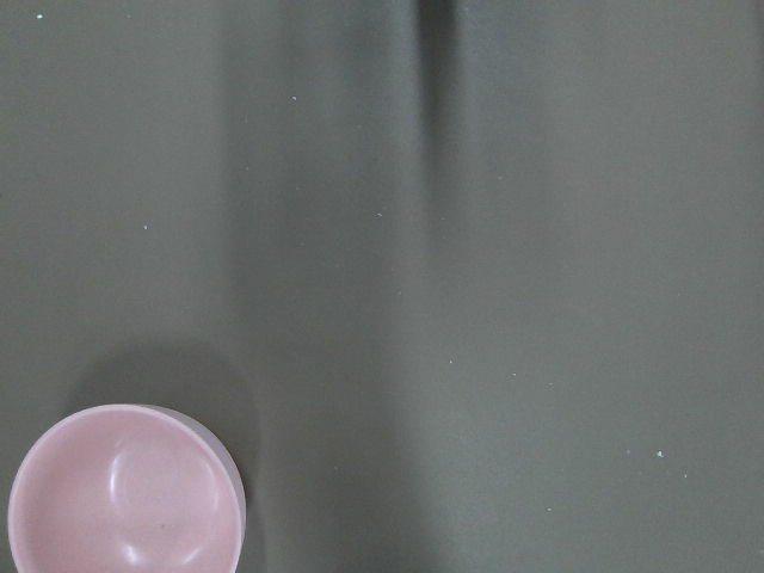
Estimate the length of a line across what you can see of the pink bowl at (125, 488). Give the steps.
True size ~ 12.6 cm
Edges: (12, 488), (242, 488)
Size in pixels = 242 - 12 = 230 px
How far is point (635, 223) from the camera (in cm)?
33.1
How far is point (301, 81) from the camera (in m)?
0.348
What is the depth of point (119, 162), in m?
0.358
